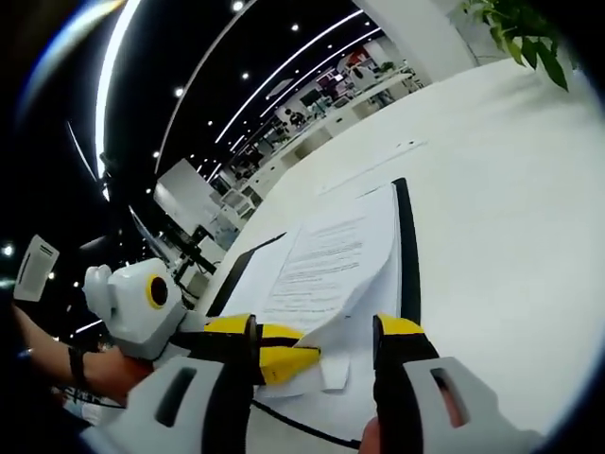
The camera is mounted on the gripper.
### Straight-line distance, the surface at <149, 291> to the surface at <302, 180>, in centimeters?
64.2 cm

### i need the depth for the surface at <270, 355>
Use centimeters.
13.8 cm

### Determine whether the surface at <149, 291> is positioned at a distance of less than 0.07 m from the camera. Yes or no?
no

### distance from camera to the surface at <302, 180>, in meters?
0.701 m

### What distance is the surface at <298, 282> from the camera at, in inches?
10.2 in

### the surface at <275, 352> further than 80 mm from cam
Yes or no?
yes

